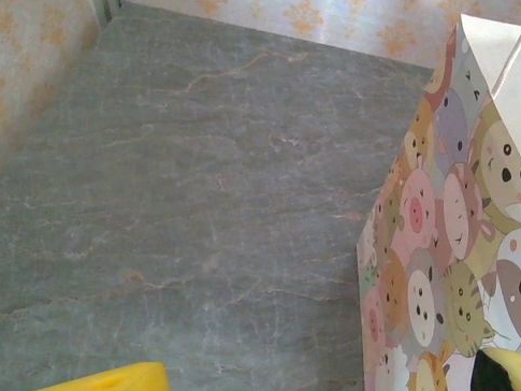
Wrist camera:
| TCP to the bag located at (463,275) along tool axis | 4.7 inches |
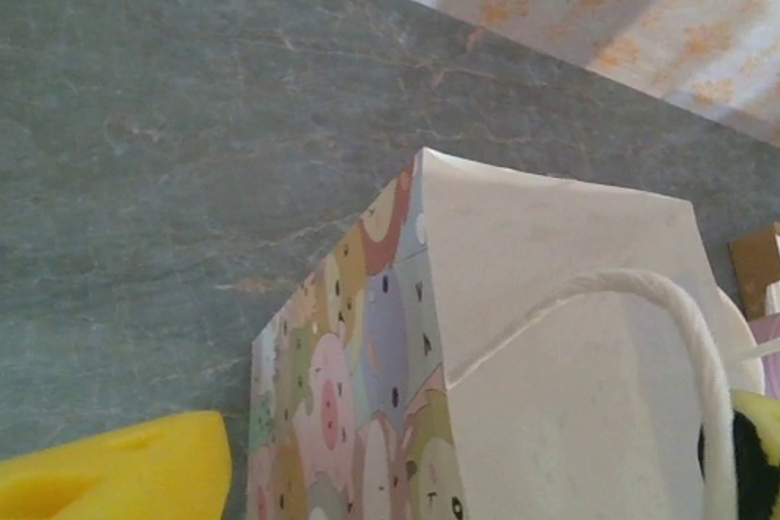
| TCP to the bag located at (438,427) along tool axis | 1.9 inches |
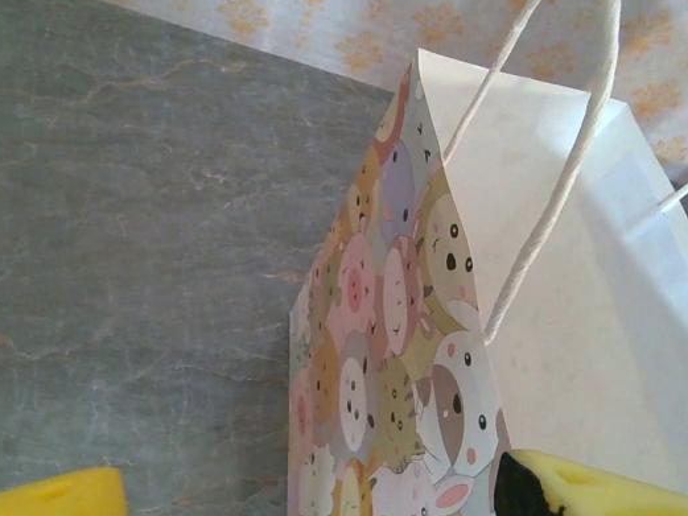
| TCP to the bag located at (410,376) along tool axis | 4.2 inches |
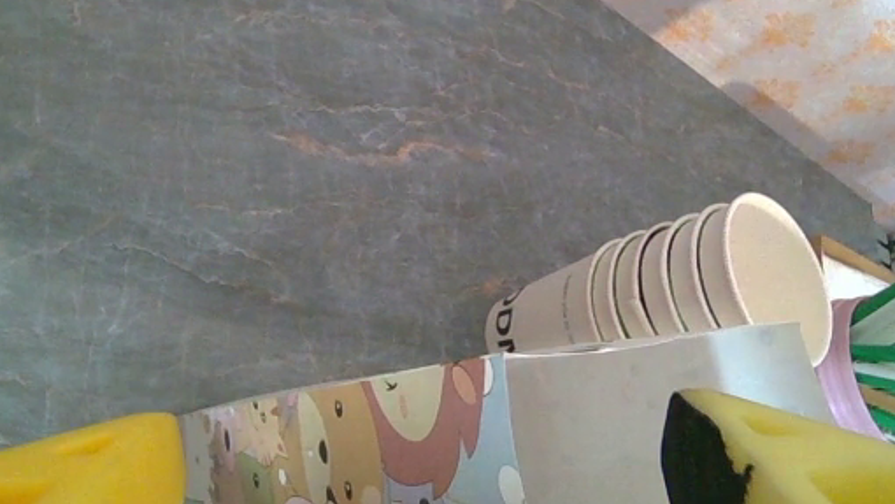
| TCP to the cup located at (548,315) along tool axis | 10.6 inches |
